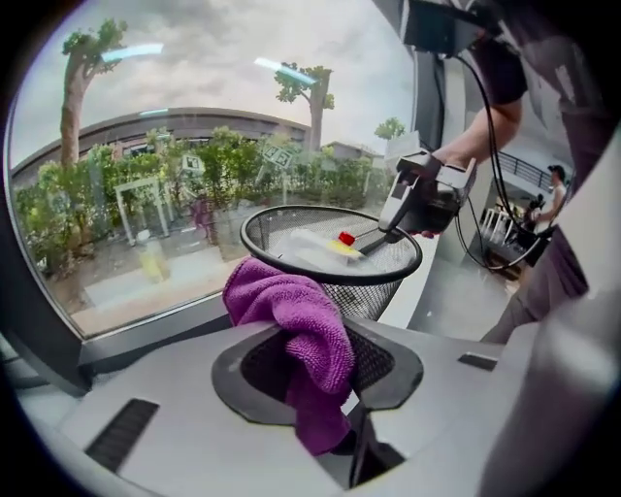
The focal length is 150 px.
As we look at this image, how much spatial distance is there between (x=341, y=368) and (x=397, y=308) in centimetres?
45.7

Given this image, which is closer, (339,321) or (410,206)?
(339,321)

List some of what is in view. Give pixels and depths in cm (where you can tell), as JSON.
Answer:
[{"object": "cloth", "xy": [297, 326], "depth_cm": 8.7}, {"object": "bin", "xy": [374, 297]}]

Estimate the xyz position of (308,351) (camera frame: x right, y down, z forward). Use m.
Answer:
(-0.003, 0.067, 0.081)

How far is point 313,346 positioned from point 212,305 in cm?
34.6

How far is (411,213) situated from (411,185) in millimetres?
48

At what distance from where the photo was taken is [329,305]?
96mm

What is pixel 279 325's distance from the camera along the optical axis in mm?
91

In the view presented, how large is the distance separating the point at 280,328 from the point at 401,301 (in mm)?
510

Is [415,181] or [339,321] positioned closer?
[339,321]

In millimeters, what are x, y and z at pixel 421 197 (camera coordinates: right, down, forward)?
(172, -78, 193)

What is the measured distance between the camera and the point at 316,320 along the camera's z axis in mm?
85

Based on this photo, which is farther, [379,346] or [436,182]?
[436,182]

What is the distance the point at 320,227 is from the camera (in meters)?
0.254

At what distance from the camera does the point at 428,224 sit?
207mm

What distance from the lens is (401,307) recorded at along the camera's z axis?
0.430m

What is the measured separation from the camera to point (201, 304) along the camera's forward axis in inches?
11.88

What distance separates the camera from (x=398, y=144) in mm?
199
